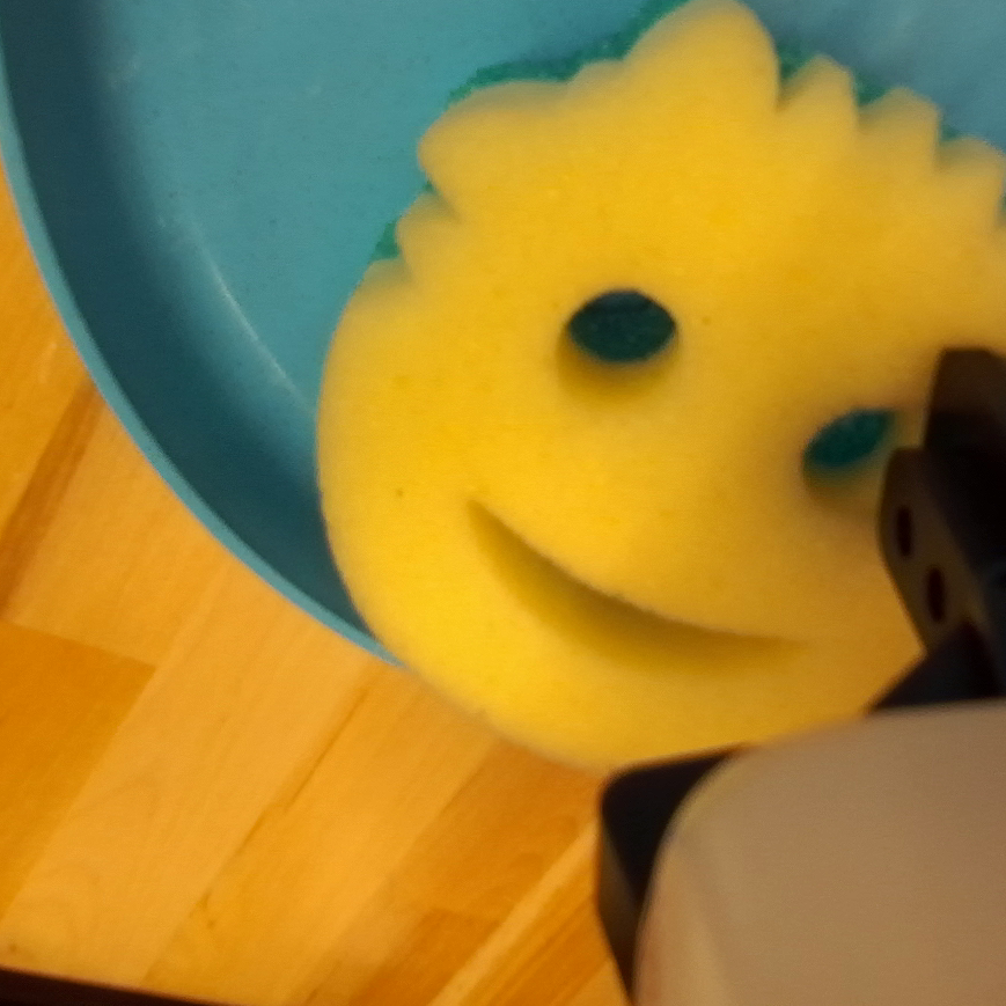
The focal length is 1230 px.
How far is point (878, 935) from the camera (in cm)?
6.7
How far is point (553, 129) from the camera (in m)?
0.14
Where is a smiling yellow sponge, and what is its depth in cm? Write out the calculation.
Pixel: (709, 239)
Edge pixels: (509, 738), (832, 61)
Size in the image = √((832 − 509)² + (738 − 61)²) = 750 px
Real size ≈ 9.6 cm
Distance = focal length × real size ÷ size in the image = 1230 × 9.6 ÷ 750 = 15.7 cm
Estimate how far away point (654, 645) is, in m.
0.17
